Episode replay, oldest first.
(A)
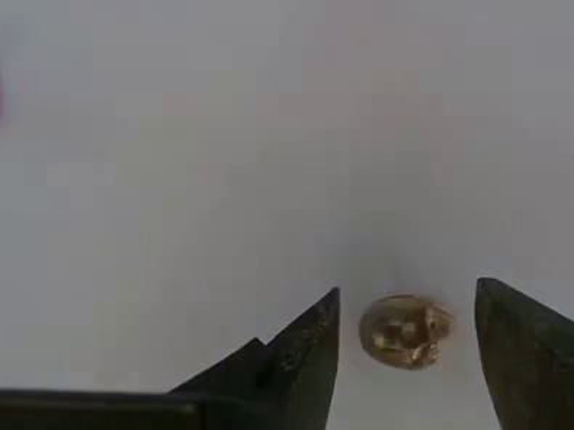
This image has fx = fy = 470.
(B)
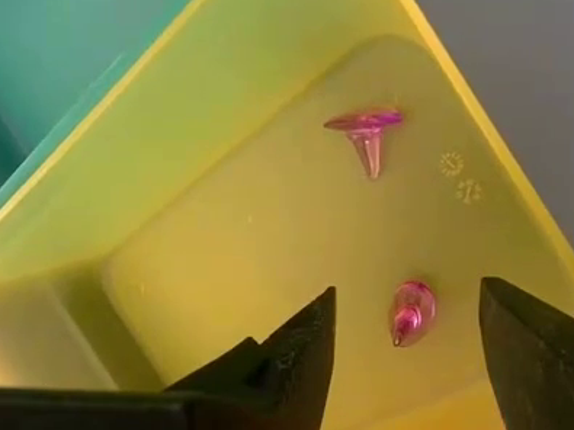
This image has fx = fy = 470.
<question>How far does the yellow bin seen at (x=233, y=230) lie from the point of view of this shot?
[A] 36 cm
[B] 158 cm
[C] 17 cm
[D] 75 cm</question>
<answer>C</answer>
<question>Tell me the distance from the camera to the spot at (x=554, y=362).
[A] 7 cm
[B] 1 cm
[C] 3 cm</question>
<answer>A</answer>
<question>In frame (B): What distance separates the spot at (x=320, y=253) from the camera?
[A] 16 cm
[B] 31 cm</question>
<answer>A</answer>
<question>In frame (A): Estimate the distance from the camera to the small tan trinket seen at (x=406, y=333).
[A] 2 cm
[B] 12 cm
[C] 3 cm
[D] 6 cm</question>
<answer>B</answer>
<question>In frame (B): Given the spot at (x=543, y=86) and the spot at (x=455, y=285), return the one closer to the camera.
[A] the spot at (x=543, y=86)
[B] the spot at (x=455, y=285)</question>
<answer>A</answer>
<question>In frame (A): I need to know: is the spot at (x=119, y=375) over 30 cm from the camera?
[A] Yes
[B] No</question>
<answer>B</answer>
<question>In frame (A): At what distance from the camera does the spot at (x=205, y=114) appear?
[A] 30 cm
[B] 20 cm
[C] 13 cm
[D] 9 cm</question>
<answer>C</answer>
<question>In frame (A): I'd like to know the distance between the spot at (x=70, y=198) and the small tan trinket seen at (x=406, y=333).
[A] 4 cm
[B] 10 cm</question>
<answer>B</answer>
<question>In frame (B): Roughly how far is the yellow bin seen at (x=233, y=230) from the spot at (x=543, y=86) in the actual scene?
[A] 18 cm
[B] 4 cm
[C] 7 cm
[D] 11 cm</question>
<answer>D</answer>
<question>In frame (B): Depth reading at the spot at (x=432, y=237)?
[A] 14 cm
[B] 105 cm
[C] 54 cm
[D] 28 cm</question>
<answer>A</answer>
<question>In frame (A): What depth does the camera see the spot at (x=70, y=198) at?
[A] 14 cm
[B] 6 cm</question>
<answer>A</answer>
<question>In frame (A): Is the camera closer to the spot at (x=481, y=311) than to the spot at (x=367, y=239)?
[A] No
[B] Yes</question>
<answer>B</answer>
